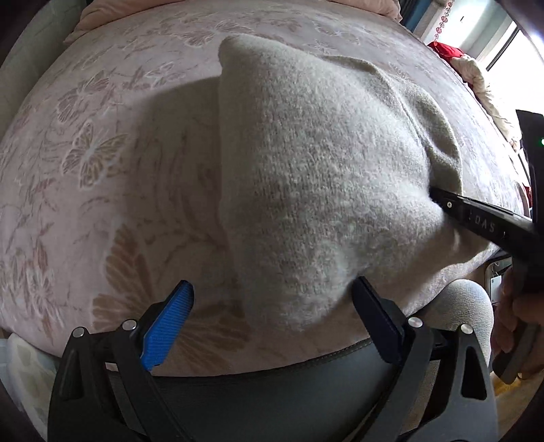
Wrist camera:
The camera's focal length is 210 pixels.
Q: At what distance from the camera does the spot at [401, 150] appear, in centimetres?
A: 13.0 cm
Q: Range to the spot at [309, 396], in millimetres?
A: 146 mm
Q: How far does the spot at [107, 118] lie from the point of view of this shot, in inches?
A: 7.0 in
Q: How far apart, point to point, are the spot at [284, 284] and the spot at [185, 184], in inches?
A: 4.6 in
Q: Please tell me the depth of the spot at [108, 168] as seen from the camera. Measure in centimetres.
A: 15.7 cm
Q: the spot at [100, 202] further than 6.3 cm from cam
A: yes
